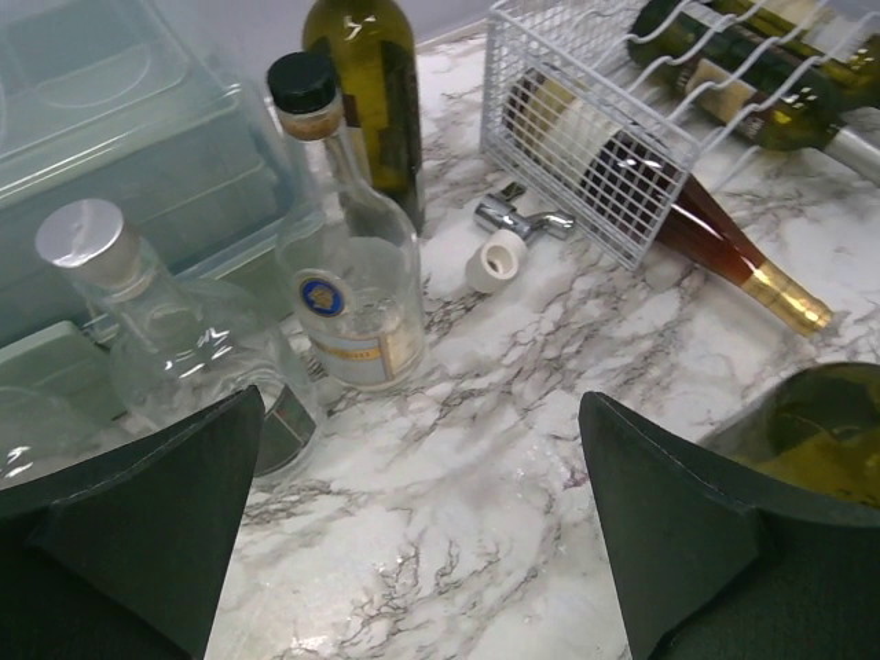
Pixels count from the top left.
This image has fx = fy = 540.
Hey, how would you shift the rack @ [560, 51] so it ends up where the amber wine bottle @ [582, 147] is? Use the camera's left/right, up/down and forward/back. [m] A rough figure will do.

right 0.03, down 0.05 and forward 0.06

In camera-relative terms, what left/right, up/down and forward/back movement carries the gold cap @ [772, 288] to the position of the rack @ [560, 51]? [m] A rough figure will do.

left 0.17, up 0.17 and back 0.02

